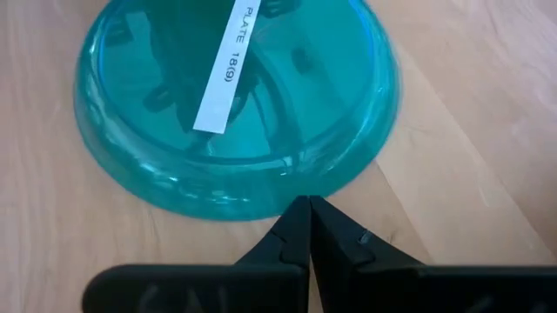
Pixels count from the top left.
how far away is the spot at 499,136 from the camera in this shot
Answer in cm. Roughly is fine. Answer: 13 centimeters.
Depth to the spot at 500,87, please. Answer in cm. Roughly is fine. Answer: 14 centimeters.
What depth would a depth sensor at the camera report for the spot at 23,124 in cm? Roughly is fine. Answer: 12 centimeters.
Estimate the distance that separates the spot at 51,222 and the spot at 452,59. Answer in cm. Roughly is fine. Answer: 20 centimeters.
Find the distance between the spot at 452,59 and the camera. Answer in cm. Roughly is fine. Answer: 15 centimeters.
